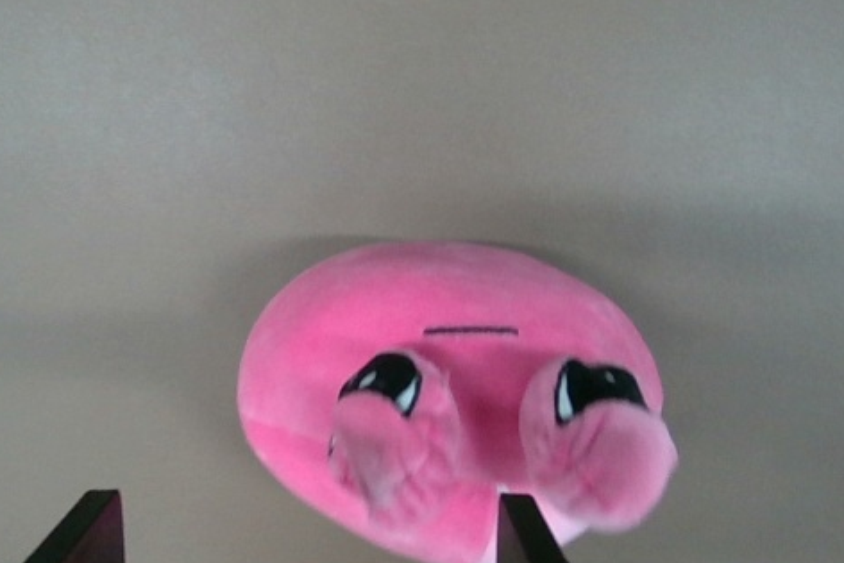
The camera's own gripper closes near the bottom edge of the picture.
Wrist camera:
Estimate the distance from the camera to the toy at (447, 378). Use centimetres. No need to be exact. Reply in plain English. Roughly 24 cm from the viewpoint.
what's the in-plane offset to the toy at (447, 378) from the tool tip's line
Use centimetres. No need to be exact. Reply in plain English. Correction is 4 cm right and 2 cm up.
